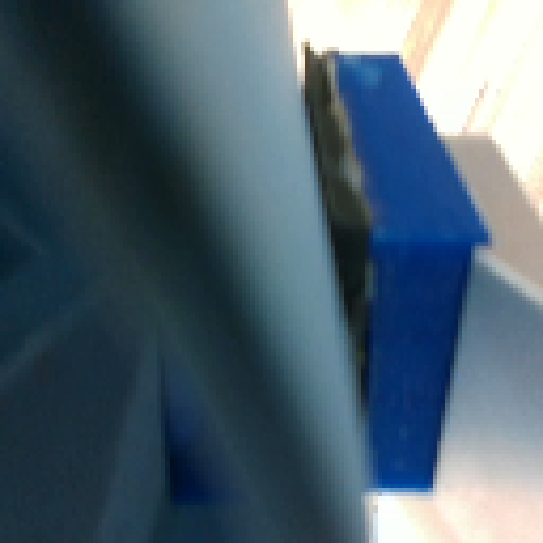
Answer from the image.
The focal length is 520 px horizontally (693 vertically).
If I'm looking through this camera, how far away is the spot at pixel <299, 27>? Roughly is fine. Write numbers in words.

Fifty centimetres

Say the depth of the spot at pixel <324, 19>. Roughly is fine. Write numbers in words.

Fifty-one centimetres

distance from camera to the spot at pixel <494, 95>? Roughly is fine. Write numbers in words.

Fifty-nine centimetres

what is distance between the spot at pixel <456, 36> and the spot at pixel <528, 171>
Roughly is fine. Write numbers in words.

Sixteen centimetres

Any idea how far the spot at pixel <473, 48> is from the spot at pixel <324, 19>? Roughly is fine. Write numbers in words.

Eighteen centimetres

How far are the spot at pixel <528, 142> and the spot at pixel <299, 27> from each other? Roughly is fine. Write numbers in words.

Thirty centimetres

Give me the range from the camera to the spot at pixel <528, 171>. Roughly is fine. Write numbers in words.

Sixty-two centimetres

